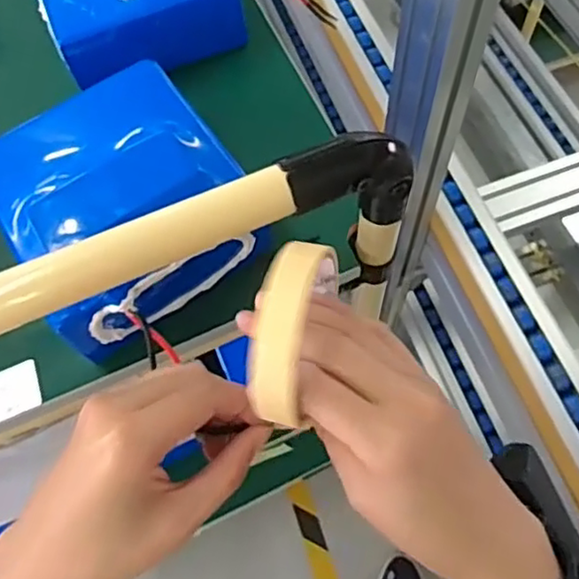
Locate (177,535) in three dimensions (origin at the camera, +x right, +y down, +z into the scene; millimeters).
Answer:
(-51, 109, 322)

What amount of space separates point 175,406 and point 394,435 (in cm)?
10.1

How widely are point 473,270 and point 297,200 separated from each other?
0.553m

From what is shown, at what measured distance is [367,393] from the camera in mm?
300

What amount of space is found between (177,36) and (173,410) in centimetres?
30.6

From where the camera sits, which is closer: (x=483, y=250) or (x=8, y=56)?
(x=8, y=56)

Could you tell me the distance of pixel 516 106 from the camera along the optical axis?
4.614 ft

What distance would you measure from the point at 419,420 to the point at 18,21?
1.668 ft

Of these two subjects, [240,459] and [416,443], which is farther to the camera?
[240,459]

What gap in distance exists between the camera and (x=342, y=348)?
0.303 metres

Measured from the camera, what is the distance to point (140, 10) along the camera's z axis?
1.499 feet

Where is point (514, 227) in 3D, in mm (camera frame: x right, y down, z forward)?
(345, -100, 960)

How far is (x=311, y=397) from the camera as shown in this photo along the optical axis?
0.298 meters

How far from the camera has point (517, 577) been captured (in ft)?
1.098

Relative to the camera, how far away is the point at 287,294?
286mm

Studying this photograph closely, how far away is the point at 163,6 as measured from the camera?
0.456 m

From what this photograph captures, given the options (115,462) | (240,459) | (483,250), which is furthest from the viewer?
(483,250)

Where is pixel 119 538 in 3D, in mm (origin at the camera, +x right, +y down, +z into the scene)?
(-73, 104, 303)

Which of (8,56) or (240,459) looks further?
(8,56)

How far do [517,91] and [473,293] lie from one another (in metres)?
0.794

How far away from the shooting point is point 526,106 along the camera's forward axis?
4.579ft

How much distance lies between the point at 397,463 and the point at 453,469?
0.029 meters

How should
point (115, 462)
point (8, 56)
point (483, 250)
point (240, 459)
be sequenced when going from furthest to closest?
point (483, 250) → point (8, 56) → point (240, 459) → point (115, 462)
